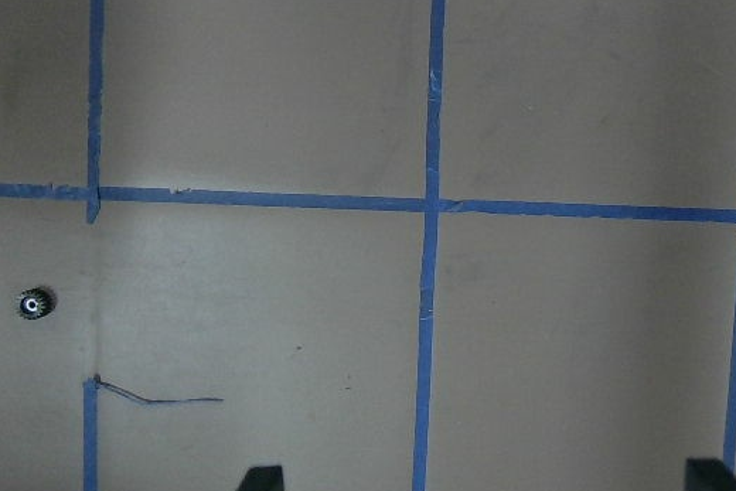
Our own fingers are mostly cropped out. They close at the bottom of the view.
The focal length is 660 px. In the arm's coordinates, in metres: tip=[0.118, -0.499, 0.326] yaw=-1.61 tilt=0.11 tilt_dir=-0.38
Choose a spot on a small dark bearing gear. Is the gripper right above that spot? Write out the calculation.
Small dark bearing gear: at (37, 303)
Spot straight below the gripper: (433, 315)
Gap right in the image ≈ -0.287 m
Gap up in the image ≈ 0.017 m
Image right, in the arm's axes = (cos(yaw), sin(yaw)) = (cos(-1.61), sin(-1.61)) = (-0.039, -0.999)
Image up, in the arm's axes = (-sin(yaw), cos(yaw)) = (0.999, -0.039)
Move = gap right × image right + gap up × image up = -0.287 × (-0.039, -0.999) + 0.017 × (0.999, -0.039) = (0.028, 0.286) m
New position = tip + move = (0.118, -0.499) + (0.028, 0.286) = (0.146, -0.213) m
Length of the move = √(0.028² + 0.286²) = 0.287 m
Lined up (within 0.02 m)? 0.287 ≥ 0.02, so no
